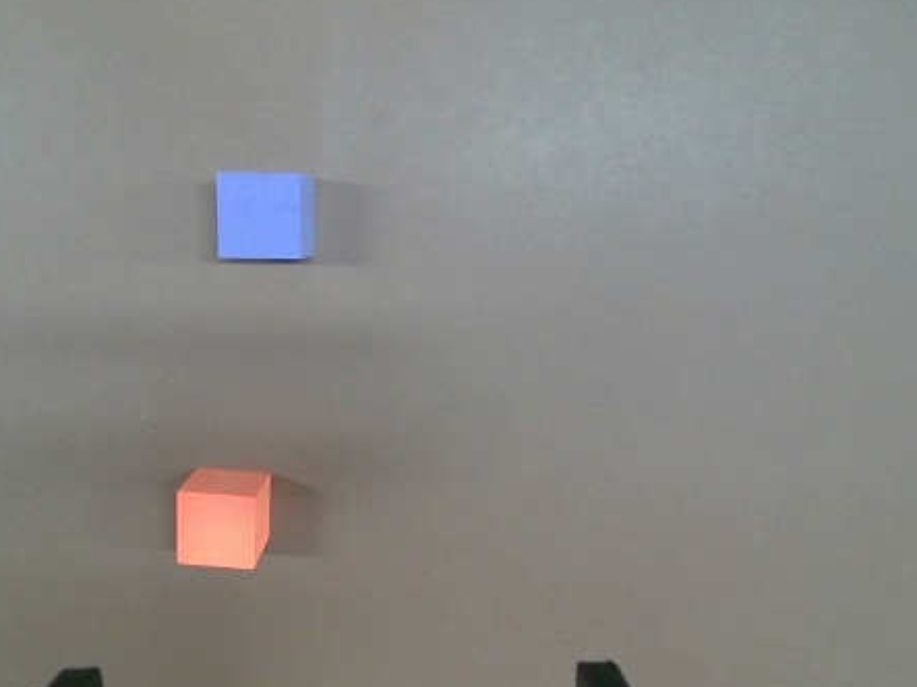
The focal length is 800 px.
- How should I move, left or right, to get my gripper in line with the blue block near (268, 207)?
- Left.
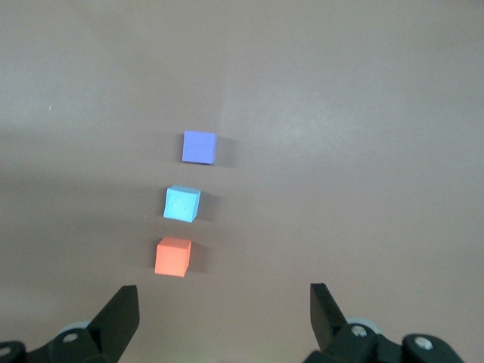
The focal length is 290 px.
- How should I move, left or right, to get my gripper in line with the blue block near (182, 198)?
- Left.
